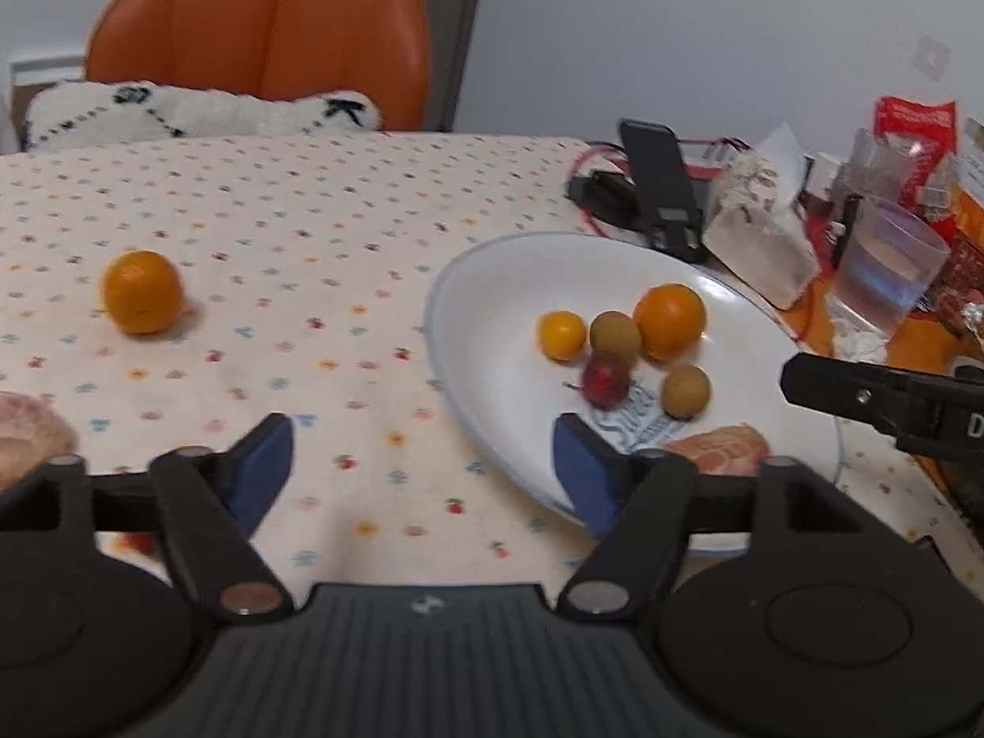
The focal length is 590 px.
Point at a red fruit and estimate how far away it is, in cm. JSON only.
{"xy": [606, 378], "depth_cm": 25.4}
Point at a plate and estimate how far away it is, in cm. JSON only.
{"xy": [504, 390], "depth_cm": 26.2}
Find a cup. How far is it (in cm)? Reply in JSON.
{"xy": [892, 257], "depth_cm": 33.9}
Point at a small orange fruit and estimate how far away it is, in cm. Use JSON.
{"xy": [142, 289], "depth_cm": 24.4}
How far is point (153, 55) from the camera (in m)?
0.695
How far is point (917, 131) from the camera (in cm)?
46.7
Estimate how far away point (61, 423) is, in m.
0.197
